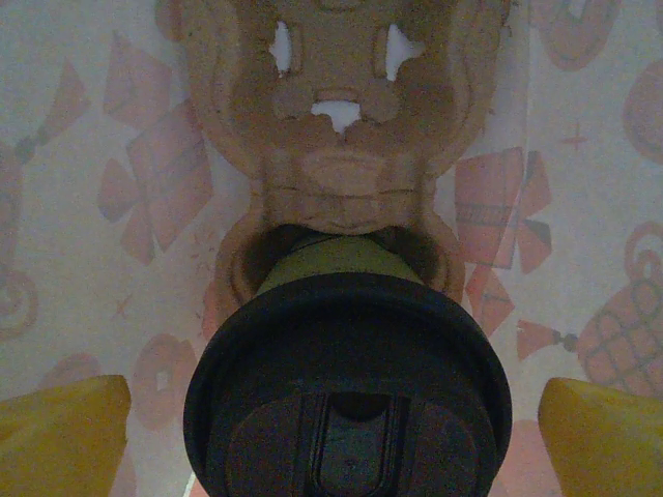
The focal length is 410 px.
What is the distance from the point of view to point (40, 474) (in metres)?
0.067

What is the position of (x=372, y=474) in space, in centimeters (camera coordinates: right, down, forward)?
(0.8, 4.7, 8.2)

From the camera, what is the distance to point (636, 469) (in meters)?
0.066

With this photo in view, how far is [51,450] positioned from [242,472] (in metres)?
0.035

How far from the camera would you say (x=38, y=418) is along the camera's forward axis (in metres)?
0.070

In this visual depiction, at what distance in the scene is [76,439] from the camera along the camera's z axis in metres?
0.075

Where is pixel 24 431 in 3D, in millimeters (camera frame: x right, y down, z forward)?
(-52, 31, 67)

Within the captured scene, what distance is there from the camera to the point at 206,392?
93 millimetres

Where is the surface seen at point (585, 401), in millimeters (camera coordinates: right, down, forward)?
(49, 30, 78)

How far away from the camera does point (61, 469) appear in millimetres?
72

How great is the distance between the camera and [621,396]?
0.081 meters

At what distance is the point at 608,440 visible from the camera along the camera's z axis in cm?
7.2

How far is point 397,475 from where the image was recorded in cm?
8.2
